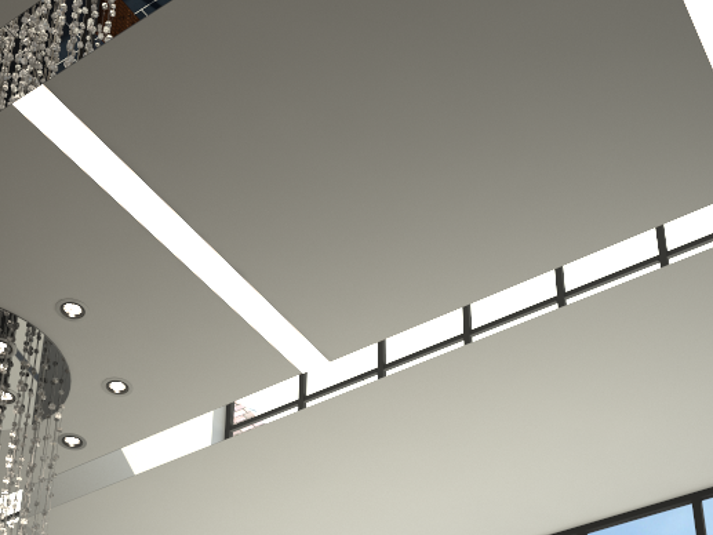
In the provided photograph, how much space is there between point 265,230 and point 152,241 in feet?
1.99

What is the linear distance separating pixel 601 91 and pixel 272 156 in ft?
5.12

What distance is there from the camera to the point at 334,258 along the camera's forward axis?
6.70m

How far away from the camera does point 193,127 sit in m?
6.07

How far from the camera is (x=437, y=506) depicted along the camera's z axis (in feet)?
28.1

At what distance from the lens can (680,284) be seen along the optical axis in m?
6.85

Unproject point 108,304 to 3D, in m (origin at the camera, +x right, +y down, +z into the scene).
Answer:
(-1.40, 0.20, 6.97)

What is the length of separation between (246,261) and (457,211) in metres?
1.16

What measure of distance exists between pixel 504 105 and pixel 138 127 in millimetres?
1705

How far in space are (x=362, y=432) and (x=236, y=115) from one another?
8.49 feet

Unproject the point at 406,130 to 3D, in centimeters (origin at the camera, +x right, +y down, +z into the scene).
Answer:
(23, -61, 608)

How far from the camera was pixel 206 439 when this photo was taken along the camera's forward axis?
312 inches

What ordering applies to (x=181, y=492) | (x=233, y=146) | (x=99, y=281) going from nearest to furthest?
(x=233, y=146) < (x=99, y=281) < (x=181, y=492)

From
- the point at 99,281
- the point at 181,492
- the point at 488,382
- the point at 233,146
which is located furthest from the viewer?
the point at 181,492

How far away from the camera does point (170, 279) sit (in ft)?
22.4

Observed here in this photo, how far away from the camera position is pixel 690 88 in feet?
19.4

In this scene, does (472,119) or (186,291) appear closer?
(472,119)

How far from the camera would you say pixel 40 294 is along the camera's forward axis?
691 cm

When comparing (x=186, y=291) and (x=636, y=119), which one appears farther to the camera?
(x=186, y=291)

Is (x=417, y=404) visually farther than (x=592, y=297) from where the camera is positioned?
Yes

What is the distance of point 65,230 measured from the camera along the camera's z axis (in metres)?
6.56

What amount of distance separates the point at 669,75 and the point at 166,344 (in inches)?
123

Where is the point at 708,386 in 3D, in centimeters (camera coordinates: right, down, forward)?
(217, 71, 751)
